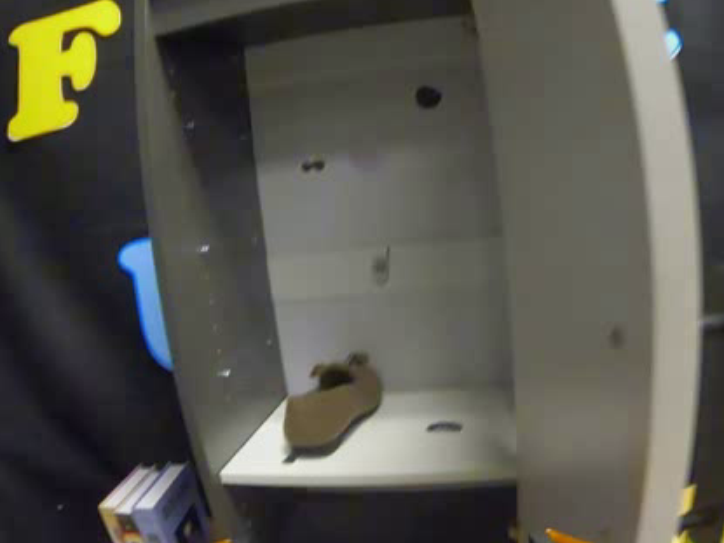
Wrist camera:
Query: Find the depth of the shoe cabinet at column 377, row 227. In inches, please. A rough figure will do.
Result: 31 in
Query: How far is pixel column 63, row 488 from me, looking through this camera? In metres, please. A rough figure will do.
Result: 1.01 m
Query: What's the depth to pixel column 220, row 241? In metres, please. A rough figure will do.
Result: 0.66 m
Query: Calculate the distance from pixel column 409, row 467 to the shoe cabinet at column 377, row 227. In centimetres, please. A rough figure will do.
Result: 37 cm
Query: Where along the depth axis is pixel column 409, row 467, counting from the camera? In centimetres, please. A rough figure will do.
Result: 56 cm
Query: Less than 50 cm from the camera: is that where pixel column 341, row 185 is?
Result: No
